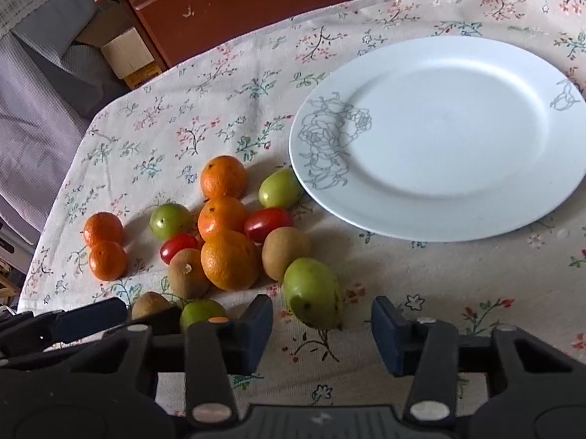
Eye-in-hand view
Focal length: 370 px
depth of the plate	0.228 meters
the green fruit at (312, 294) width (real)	0.028 meters
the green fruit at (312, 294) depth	0.166 meters
